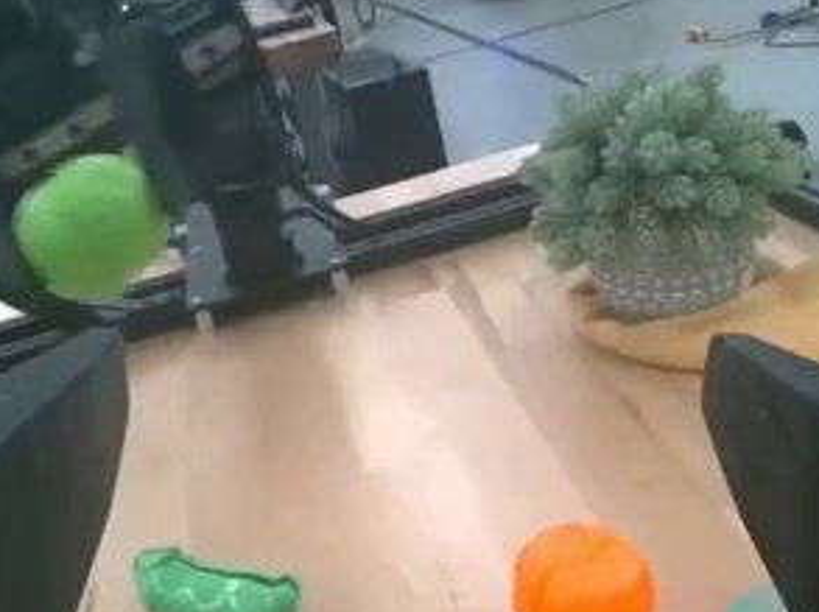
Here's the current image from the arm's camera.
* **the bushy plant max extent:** 145 millimeters
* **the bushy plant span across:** 96 millimeters
